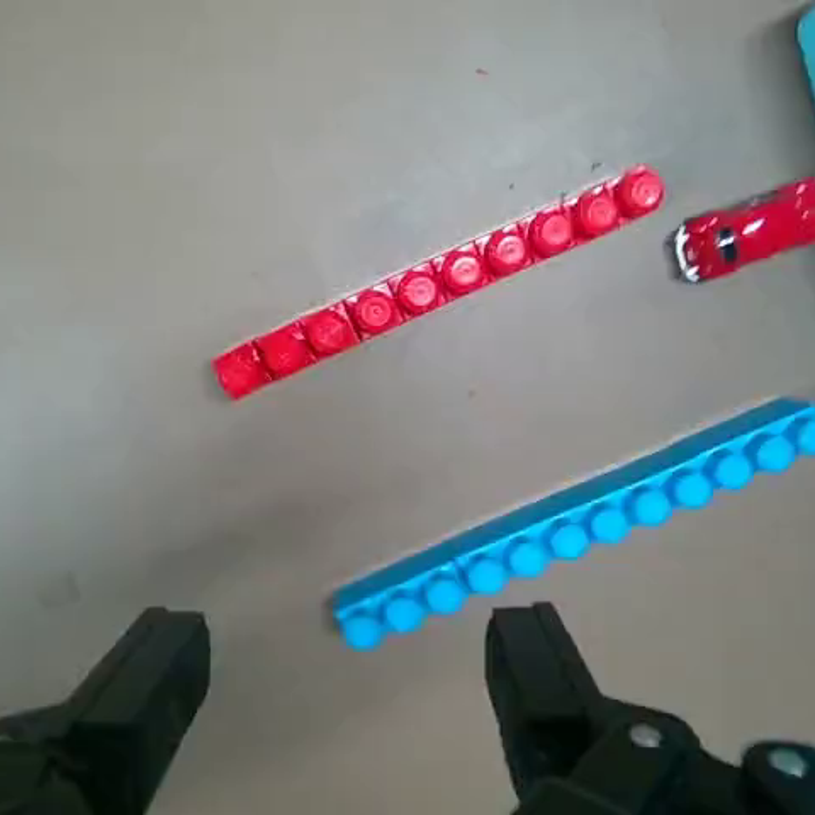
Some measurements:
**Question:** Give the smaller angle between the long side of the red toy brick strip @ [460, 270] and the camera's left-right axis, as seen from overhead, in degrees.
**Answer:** ~23°.

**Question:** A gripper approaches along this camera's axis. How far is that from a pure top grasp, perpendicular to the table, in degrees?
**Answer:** ~12°.

